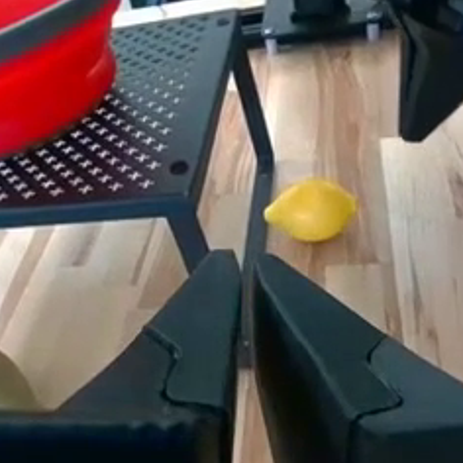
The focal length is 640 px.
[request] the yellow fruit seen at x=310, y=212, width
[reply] 4.9 cm
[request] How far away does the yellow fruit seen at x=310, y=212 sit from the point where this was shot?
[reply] 47.1 cm
